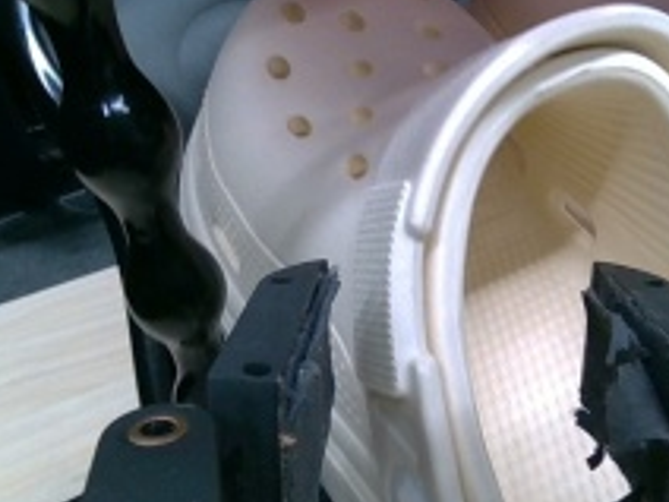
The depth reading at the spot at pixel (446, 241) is 12 cm.
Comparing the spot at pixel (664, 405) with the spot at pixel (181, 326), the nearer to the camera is the spot at pixel (664, 405).
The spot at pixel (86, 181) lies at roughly 10 cm from the camera.
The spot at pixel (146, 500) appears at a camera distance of 6 cm.
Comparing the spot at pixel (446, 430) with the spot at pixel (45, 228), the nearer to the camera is the spot at pixel (446, 430).
